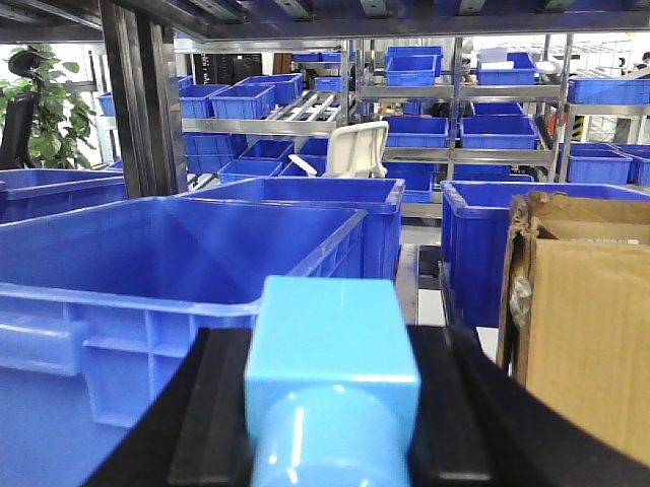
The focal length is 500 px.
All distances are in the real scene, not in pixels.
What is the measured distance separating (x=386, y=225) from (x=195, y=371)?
595 mm

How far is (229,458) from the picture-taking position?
7.4cm

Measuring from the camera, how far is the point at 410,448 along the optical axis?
8.7 centimetres

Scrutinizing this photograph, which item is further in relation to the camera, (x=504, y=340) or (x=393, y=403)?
(x=504, y=340)

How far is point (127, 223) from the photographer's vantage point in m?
0.656

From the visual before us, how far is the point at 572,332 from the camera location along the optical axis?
0.348 meters

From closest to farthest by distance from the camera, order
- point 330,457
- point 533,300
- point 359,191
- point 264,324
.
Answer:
point 330,457
point 264,324
point 533,300
point 359,191

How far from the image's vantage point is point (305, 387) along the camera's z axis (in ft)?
0.283

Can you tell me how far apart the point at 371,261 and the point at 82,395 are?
441 mm

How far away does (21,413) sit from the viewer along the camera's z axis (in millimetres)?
323

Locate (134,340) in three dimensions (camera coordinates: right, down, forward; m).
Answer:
(-0.108, 0.064, 0.285)

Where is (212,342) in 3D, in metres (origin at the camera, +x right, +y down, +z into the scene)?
(-0.023, 0.024, 0.104)

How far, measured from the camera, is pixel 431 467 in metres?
0.075

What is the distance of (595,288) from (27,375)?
37.2 centimetres

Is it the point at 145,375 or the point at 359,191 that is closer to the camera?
the point at 145,375

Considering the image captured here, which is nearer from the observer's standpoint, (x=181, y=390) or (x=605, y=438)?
(x=181, y=390)

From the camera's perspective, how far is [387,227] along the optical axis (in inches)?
26.89

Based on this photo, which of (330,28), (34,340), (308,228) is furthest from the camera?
(330,28)

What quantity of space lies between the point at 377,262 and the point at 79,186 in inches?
22.74

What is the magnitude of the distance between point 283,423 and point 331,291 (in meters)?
0.034

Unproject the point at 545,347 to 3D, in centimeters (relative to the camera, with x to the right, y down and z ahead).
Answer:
(15.7, 8.5, 35.4)

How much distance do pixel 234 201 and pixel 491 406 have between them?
64.0cm

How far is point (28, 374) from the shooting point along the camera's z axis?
0.311m
